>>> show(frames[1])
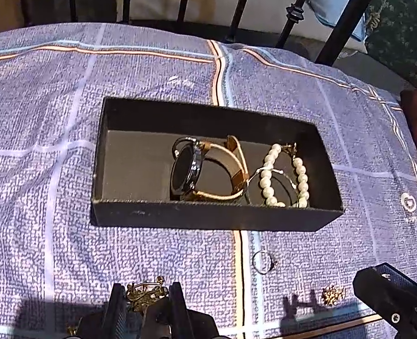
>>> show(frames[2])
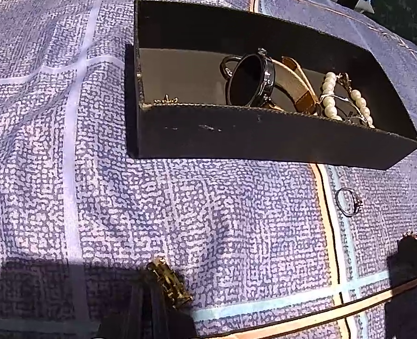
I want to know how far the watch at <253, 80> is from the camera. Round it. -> 0.16 m from the camera.
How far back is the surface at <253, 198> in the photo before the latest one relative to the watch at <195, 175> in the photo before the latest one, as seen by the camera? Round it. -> It's 0.05 m farther away.
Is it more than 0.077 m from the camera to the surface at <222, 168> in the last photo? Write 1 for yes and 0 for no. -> 1
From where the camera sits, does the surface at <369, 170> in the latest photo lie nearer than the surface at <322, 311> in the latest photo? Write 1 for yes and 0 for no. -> 0
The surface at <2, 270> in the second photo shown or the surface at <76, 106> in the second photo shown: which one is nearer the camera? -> The surface at <2, 270> in the second photo shown, I think.
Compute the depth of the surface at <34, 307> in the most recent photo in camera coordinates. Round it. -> About 0.09 m.
